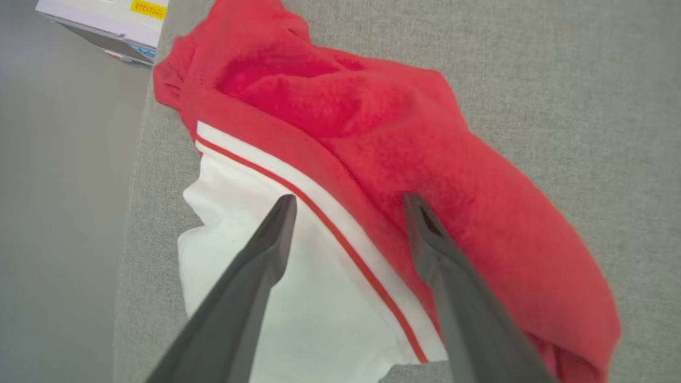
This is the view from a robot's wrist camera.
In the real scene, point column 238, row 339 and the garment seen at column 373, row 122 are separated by 0.09 metres, point to point.
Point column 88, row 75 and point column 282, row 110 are 0.70 metres apart.
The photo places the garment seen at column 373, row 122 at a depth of 0.11 metres.
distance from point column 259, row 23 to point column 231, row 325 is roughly 0.12 metres
